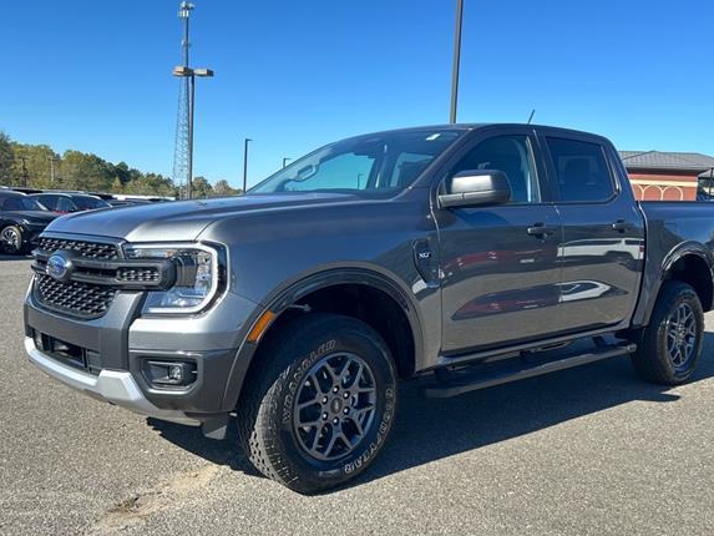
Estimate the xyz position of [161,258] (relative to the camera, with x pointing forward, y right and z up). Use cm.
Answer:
(286, -88, 4)

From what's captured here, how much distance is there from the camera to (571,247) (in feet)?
14.1

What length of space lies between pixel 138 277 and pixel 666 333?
4.20 m

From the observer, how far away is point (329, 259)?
10.3ft

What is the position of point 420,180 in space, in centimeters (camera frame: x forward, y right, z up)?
(370, 38, 52)

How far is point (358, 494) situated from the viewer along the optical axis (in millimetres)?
3201

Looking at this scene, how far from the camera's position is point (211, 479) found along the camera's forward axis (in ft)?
11.0

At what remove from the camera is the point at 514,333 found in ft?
13.2

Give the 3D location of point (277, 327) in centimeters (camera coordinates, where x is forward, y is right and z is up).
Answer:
(321, -41, -30)

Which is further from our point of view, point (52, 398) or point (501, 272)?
point (52, 398)

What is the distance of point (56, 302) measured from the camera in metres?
3.32

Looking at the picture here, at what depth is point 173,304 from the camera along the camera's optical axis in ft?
9.27

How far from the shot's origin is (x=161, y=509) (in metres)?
3.02

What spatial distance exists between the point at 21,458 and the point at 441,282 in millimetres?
2575

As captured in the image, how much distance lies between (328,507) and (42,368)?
1.69 m

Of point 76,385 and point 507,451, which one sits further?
point 507,451

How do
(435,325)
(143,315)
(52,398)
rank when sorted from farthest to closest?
(52,398) → (435,325) → (143,315)

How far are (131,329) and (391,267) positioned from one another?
1.34 metres

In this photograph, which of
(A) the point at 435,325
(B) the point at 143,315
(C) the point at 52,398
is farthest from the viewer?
(C) the point at 52,398

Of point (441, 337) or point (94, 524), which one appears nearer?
point (94, 524)

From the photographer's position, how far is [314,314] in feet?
10.7

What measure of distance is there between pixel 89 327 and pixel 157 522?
0.96m

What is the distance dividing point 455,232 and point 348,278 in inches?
31.3
